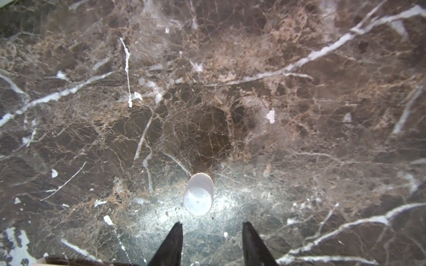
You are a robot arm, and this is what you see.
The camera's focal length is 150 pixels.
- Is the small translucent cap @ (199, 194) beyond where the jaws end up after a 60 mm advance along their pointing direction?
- no
